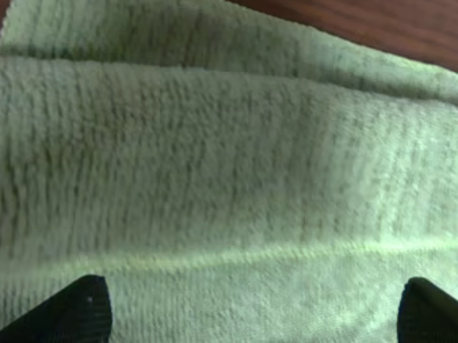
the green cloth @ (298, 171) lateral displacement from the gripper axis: Right: 1.7 centimetres.
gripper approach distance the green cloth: 5.7 centimetres.
